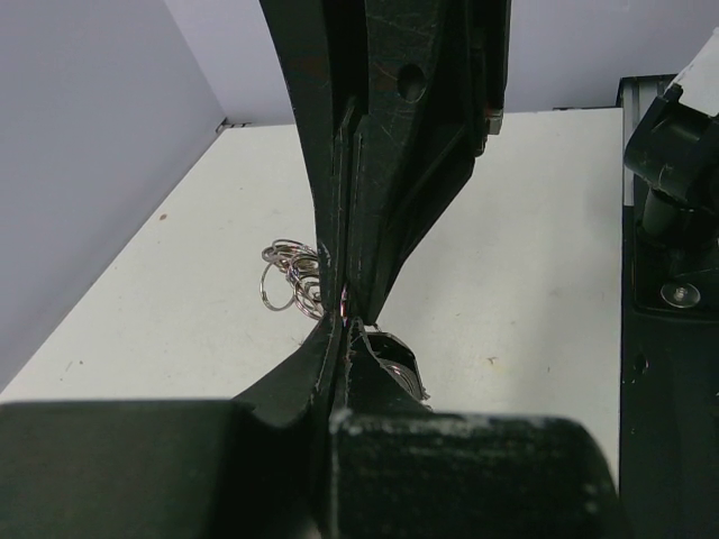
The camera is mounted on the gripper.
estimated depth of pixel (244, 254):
24.3 inches
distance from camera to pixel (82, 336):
23.5 inches
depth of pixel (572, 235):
19.2 inches
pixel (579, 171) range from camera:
21.5 inches
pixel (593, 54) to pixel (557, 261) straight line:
13.9 inches
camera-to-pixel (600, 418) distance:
14.1 inches
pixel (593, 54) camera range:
24.3 inches
